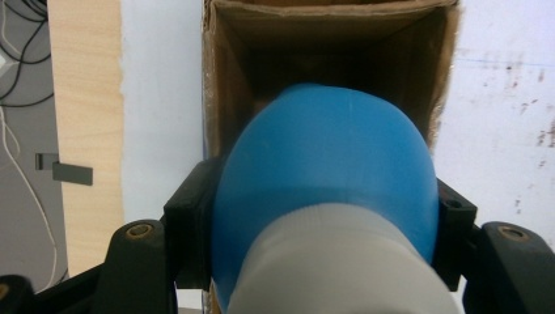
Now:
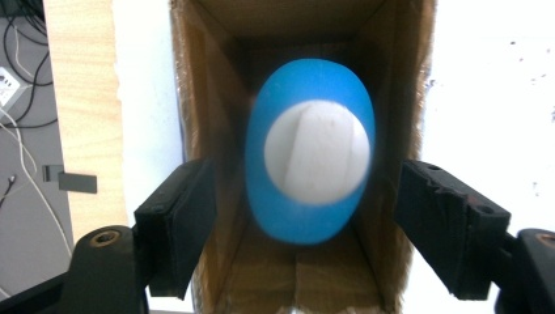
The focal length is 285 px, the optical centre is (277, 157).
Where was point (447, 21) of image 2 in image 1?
hidden
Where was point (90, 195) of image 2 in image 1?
[85, 187]
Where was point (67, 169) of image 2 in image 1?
[62, 159]
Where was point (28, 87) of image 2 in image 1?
[13, 64]
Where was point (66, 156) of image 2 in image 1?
[61, 146]
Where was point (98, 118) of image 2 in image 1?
[98, 110]
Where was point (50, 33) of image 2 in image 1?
[52, 19]
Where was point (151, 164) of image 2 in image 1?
[150, 160]
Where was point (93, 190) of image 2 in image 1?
[88, 182]
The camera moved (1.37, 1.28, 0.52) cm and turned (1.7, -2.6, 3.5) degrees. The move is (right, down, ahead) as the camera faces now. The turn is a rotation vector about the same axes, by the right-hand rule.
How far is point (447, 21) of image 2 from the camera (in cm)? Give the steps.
Same point in image 1: hidden, so can't triangulate
Depth: about 25.5 cm
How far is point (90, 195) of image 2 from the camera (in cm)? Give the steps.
Same point in image 1: (85, 187)
Lens distortion: small
With the camera's turn undone = (85, 187) rotated by (-1.7, 2.6, -3.5) degrees = (105, 206)
Parallax in x = 105 - 90 = 15 px
Pixels from centre = 105 - 277 = -172 px
Depth = (focal length * move right - pixels from centre * move ahead) / parallax = (285 * 1.37 - (-172) * 0.52) / 15 = (390.45 - (-89.44)) / 15 = 479.89 / 15 = 32.0 cm
